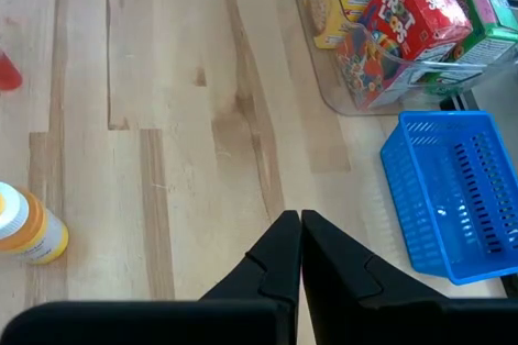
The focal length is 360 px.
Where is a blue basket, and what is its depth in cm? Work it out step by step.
Position in the image: (474, 242)
Edges: (397, 211), (516, 177)
Size in the image = sqrt((516 - 397)^2 + (211 - 177)^2) = 124 px
True size: about 11.7 cm
Distance from the camera = focal length * true size / size in the image = 360 * 11.7 / 124 = 34.0 cm
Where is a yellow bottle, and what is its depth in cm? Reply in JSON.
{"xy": [12, 226], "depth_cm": 18.0}
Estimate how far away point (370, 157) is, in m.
0.369
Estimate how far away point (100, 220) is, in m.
0.274
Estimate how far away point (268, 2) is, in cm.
40.7
